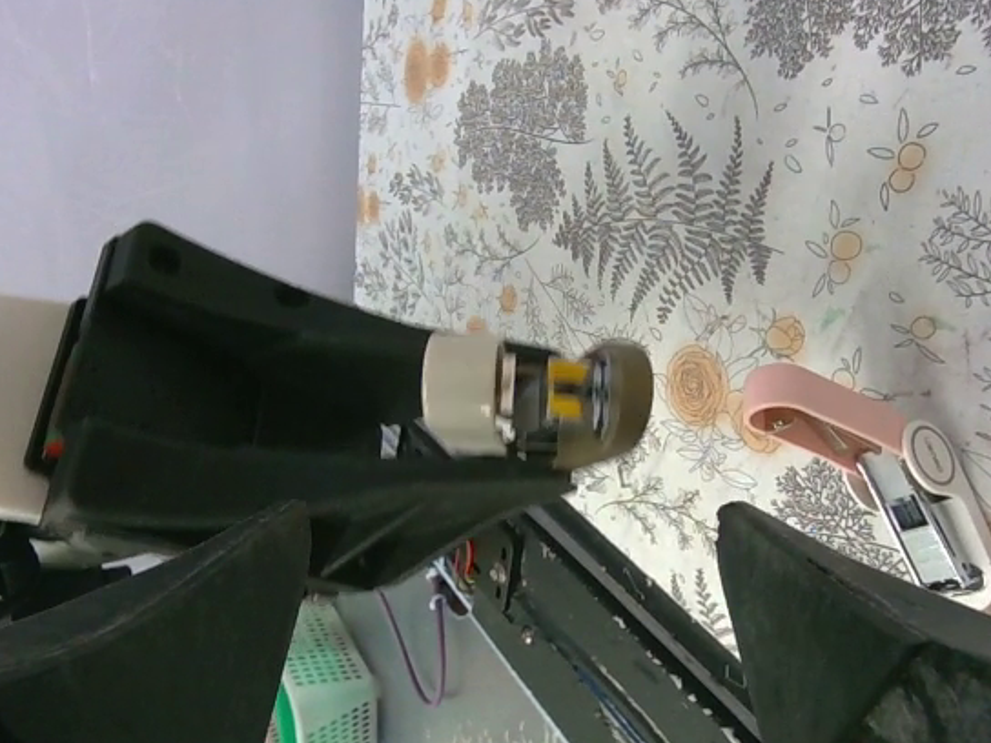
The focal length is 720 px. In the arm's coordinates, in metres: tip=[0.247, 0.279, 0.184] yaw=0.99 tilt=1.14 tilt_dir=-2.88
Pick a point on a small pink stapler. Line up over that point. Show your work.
Small pink stapler: at (900, 463)
Going straight down, the gripper lands at: (967, 417)
Error right in the image ≈ -0.008 m
Error up in the image ≈ -0.014 m
Image right, in the arm's axes = (cos(yaw), sin(yaw)) = (cos(0.99), sin(0.99)) = (0.549, 0.836)
Image up, in the arm's axes = (-sin(yaw), cos(yaw)) = (-0.836, 0.549)
Move = error right · image right + error up · image up = -0.008 · (0.549, 0.836) + (-0.014) · (-0.836, 0.549) = (0.007, -0.014) m
Target = tip + move = (0.247, 0.279) + (0.007, -0.014) = (0.254, 0.265) m
Length of the move = √(0.007² + (-0.014)²) = 0.016 m
Lined up before moving (within 0.02 m)? 0.016 < 0.02, so yes
